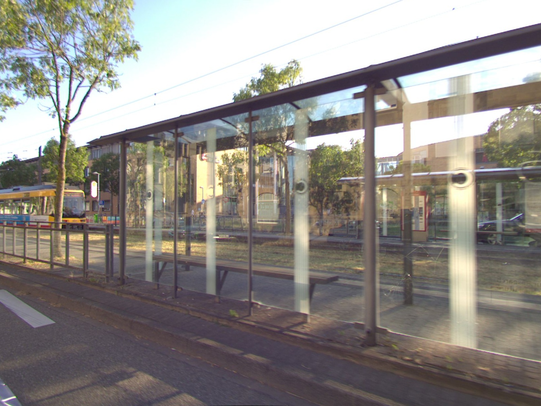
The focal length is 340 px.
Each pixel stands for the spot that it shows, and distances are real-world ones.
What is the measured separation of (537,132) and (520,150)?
265 centimetres

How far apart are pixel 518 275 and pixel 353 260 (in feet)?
12.9

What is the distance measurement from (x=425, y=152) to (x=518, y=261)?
5716 centimetres

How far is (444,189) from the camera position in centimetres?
3494

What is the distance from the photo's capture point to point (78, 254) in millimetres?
9022

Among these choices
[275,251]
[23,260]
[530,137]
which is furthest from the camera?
[530,137]

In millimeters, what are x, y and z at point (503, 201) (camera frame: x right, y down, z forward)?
(8450, -70, 12831)

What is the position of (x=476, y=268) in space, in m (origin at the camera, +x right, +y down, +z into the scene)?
(5.21, 1.61, 8.90)

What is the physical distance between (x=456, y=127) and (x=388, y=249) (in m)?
9.85

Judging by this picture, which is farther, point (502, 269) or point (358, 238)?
point (358, 238)

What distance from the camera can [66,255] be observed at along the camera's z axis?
8.20 meters

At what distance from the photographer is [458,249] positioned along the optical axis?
273 cm

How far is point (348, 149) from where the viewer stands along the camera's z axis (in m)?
25.8

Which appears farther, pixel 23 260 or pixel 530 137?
pixel 530 137

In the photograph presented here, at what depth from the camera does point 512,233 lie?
12242 mm

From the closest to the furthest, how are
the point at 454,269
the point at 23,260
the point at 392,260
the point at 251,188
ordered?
the point at 251,188 → the point at 23,260 → the point at 454,269 → the point at 392,260

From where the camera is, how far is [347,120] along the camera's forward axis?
4.76m

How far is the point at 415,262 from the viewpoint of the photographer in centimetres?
1007

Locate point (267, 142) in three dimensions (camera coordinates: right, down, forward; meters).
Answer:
(-0.05, -1.02, 5.91)

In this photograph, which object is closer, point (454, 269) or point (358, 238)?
point (454, 269)

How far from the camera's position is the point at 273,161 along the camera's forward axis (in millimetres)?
66565

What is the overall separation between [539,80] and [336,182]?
10761 millimetres

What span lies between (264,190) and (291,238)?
10.8m
